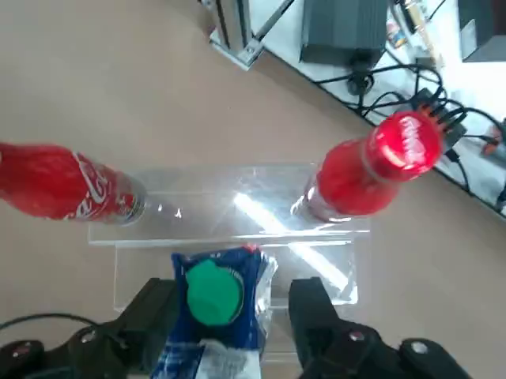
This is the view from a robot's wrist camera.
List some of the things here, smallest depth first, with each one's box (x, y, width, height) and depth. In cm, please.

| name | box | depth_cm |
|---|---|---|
| red Coca-Cola bottle | [304, 111, 137, 111] | 16.2 |
| red Coca-Cola bottle | [0, 143, 145, 81] | 18.5 |
| clear plastic shelf | [89, 163, 279, 83] | 30.6 |
| dark gray box | [300, 0, 88, 69] | 43.9 |
| black power strip | [410, 88, 57, 64] | 44.8 |
| metal frame post | [202, 0, 60, 69] | 45.3 |

